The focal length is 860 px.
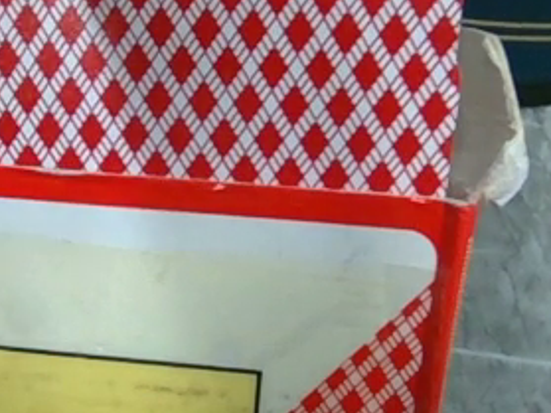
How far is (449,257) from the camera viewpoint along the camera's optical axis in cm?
7.7

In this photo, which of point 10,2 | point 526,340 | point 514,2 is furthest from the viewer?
point 526,340

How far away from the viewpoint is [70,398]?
0.08 m

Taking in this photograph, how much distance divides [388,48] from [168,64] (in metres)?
0.02

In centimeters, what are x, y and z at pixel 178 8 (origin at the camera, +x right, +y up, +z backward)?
(-0.8, 1.7, -7.3)

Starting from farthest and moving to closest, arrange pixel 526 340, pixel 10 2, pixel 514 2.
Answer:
pixel 526 340, pixel 514 2, pixel 10 2

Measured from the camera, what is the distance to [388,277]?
7.7 cm

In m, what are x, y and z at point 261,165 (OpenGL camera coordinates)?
(-0.001, 0.004, -0.075)

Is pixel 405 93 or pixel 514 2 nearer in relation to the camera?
pixel 405 93

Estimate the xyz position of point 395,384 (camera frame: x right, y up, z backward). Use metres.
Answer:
(0.011, -0.016, -0.079)

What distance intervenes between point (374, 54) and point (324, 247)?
0.055 feet

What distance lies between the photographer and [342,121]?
0.245 feet

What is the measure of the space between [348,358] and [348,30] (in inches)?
1.13

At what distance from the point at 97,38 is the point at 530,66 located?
294 millimetres

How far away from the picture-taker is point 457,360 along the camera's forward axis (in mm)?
362

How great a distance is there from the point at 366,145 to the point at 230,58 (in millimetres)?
14

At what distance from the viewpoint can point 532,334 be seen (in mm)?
369

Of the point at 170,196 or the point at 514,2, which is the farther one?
the point at 514,2

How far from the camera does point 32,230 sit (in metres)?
0.07

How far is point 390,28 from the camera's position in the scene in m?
0.07

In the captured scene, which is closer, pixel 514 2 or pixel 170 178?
pixel 170 178

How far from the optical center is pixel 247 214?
7.6 centimetres
